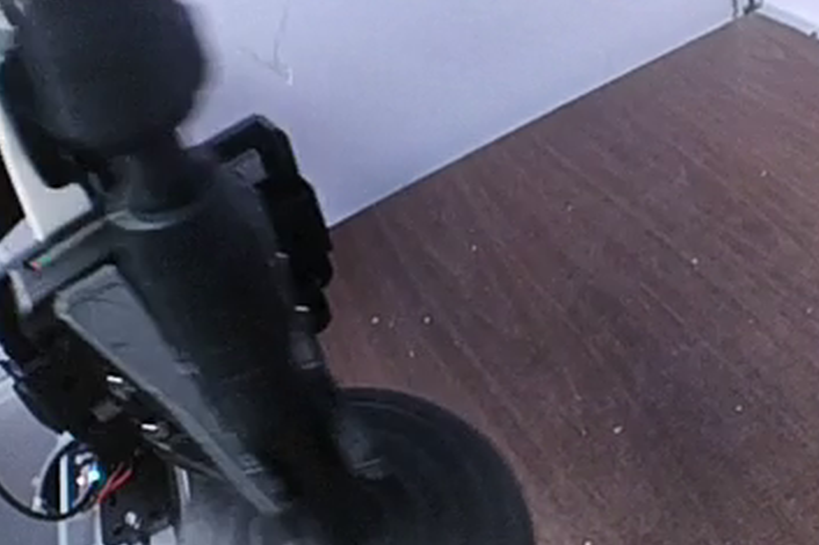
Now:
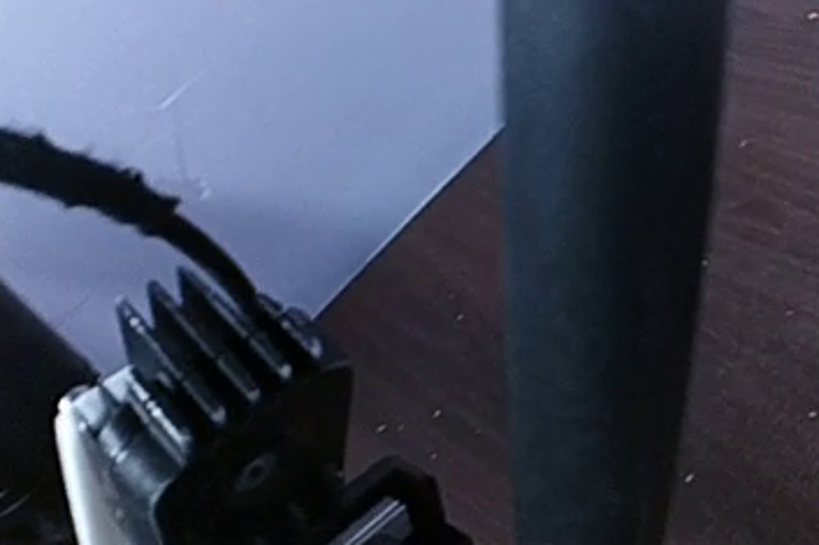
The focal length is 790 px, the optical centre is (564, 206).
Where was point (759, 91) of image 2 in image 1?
[794, 134]
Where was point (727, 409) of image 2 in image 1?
[669, 383]
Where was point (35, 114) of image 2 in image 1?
out of view
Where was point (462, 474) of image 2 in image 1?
[430, 374]
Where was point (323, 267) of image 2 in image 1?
[371, 177]
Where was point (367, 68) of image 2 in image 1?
[462, 16]
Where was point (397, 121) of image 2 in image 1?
[475, 70]
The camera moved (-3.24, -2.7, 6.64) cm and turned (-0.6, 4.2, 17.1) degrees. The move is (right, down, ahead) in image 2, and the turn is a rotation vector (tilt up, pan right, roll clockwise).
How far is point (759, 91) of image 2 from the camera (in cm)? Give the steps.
In image 1: (794, 134)
Lens distortion: small
Corrected for the turn = (794, 134) rotated by (0.6, -4.2, -17.1) degrees = (702, 72)
Shift in x = 702 − 759 = -57 px
Pixels from centre = 702 − 564 = 138 px
Depth = (focal length × move right − pixels from centre × move ahead) / shift = (790 × (-3.24) − 138 × 6.64) / (-57) = (-2559.6 − 916.32) / (-57) = -3475.92 / (-57) = 61.0 cm
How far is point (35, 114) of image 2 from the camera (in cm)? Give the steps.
In image 1: out of view, so can't triangulate
Estimated depth ≈ 50.8 cm
